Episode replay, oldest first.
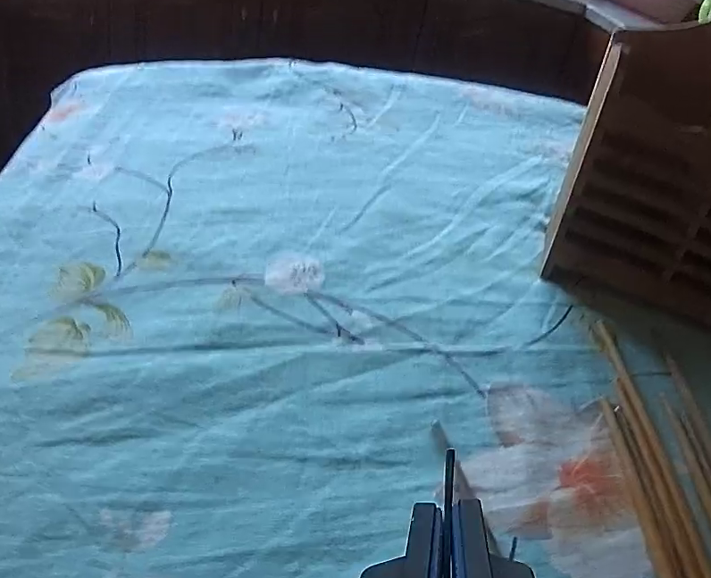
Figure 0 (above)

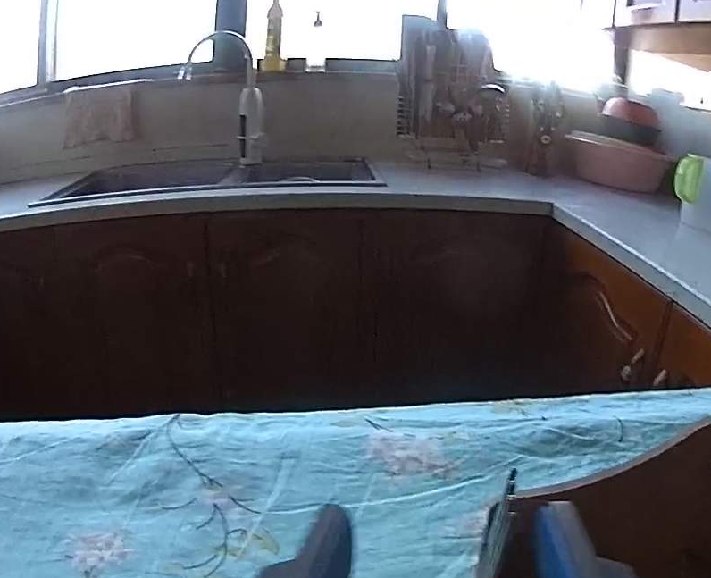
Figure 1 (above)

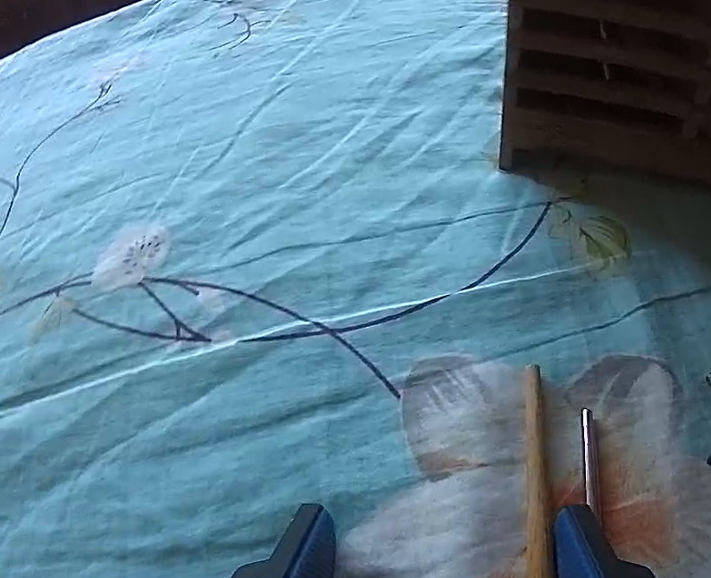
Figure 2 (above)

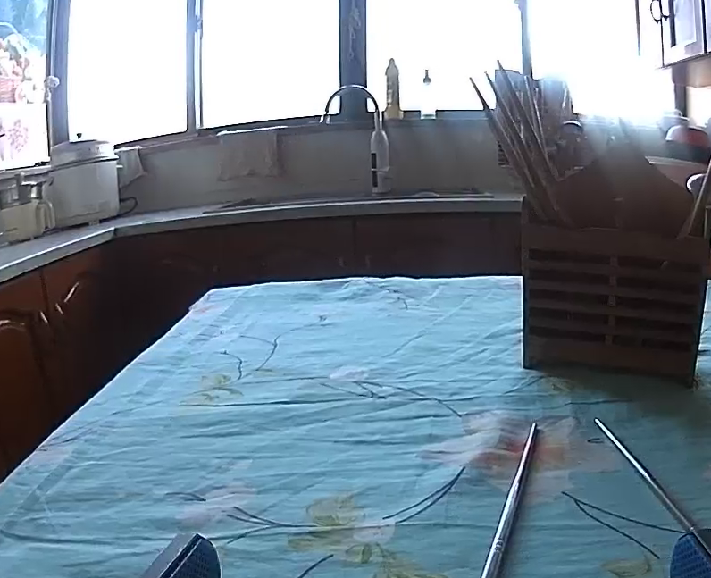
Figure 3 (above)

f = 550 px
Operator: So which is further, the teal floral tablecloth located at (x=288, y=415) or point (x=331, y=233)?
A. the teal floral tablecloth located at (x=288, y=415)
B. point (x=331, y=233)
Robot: B
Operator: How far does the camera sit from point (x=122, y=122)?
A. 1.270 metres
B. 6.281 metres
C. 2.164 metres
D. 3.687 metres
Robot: C
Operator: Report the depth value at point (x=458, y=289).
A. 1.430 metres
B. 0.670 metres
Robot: B
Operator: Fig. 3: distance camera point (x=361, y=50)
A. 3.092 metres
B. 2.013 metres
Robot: B
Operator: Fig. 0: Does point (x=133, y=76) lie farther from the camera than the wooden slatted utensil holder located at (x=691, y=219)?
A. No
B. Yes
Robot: B
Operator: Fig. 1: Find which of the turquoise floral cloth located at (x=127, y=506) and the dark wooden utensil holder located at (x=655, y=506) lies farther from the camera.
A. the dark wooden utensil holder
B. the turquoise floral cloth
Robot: B
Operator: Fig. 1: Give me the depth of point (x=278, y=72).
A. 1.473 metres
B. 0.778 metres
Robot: A
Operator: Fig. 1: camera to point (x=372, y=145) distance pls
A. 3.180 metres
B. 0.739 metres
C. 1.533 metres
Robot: C
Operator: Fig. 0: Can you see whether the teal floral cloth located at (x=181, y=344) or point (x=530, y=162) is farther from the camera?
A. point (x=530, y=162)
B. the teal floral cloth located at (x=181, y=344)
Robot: A
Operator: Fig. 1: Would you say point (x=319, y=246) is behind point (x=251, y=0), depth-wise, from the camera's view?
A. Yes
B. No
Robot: B
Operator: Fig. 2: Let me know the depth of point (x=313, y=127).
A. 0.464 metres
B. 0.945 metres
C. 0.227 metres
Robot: C
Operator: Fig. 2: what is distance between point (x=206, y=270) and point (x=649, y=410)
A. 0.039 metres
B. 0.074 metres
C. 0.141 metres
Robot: C
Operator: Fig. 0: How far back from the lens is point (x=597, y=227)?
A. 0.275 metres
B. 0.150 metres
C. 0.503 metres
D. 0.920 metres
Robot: A
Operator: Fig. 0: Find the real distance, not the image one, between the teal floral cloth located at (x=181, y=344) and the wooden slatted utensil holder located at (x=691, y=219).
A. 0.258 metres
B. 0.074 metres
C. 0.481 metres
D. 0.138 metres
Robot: A
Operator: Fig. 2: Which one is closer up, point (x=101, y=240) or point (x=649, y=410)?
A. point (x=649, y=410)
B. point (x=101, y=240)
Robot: A
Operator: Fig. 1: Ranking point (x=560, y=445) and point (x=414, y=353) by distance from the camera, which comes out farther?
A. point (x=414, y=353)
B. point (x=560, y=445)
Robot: A
